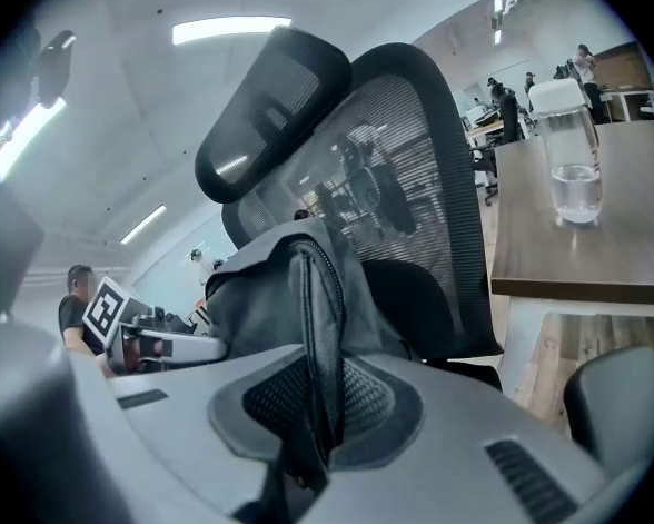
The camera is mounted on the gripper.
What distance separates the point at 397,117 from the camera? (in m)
0.16 m
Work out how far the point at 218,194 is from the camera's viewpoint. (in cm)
32 cm
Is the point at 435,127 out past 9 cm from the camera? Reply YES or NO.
YES
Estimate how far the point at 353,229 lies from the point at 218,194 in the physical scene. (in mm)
305 mm
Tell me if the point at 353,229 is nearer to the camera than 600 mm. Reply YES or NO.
YES
